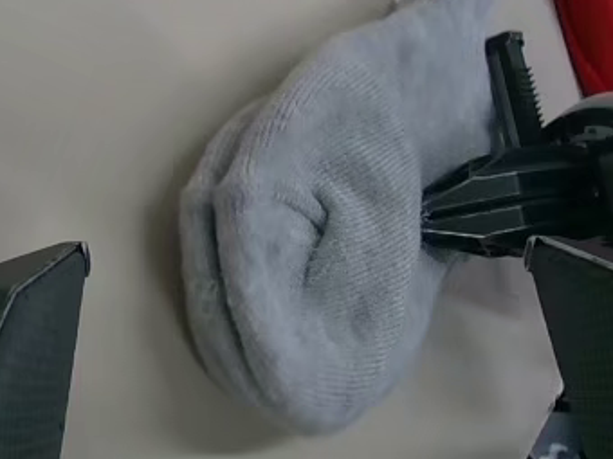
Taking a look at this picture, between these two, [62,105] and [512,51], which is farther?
[512,51]

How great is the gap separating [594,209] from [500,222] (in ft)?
0.147

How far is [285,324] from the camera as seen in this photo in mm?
125

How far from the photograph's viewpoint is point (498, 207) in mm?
218

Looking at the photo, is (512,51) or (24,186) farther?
(512,51)

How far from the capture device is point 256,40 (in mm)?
168

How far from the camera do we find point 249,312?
0.383 feet

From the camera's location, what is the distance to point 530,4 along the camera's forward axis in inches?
15.54

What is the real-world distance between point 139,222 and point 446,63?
0.123 metres

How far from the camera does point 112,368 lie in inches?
4.41

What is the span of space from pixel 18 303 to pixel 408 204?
0.107m

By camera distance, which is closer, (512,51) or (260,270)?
(260,270)

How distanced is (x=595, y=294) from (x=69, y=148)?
0.263 feet

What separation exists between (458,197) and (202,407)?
0.360ft

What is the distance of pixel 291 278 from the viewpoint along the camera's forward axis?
0.129 metres

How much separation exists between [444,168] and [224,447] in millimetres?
119

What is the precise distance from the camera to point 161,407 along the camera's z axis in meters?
0.119

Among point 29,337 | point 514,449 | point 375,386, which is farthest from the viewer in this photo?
point 514,449

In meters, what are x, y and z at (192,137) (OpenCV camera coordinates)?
(-0.023, -0.018, 0.140)

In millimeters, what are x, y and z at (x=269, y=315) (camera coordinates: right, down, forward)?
(-7, 15, 121)

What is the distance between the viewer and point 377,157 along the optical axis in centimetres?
15.2

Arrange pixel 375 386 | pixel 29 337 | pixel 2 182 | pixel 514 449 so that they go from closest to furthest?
pixel 29 337 → pixel 2 182 → pixel 375 386 → pixel 514 449

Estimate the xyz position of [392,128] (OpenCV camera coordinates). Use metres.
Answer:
(0.019, -0.022, 0.160)
